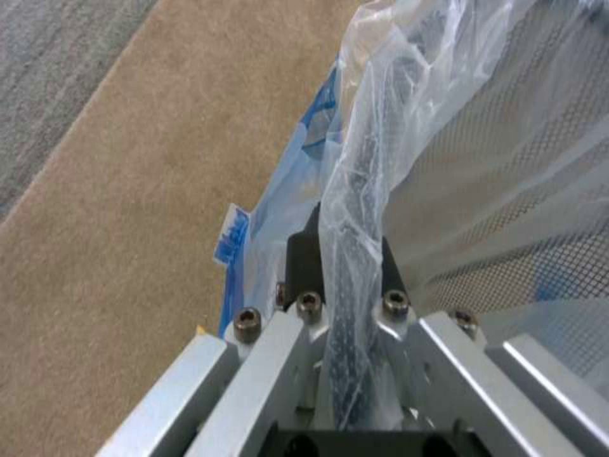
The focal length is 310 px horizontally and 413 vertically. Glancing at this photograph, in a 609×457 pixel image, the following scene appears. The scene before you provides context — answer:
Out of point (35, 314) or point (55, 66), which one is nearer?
point (35, 314)

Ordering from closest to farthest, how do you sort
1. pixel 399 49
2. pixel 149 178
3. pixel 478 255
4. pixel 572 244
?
pixel 399 49 < pixel 572 244 < pixel 478 255 < pixel 149 178

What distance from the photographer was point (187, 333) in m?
0.421

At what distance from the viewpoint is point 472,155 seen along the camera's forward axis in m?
0.209

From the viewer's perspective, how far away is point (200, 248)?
456 millimetres

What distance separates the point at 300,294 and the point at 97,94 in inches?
20.85

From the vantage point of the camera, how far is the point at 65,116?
463 millimetres

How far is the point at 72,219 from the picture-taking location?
424 millimetres

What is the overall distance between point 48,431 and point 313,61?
0.581m

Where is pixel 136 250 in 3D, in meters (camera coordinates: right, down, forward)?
(-0.240, 0.020, 0.433)

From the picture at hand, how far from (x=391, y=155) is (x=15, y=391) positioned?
0.477 meters

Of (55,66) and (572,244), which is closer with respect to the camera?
(572,244)

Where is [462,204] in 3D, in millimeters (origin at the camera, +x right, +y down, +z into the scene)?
(112, -14, 222)

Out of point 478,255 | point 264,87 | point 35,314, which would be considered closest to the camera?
point 478,255

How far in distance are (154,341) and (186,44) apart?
0.382 metres

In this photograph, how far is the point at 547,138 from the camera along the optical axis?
187 millimetres

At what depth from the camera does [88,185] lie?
44.1cm

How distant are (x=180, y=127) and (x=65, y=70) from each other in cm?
19.0

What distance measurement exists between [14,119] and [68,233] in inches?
6.41

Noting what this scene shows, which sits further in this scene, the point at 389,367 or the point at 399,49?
the point at 399,49

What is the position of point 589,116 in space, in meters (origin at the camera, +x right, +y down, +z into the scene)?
(0.156, -0.048, 0.170)

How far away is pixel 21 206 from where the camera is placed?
0.413 metres

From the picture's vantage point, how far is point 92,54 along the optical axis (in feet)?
1.637
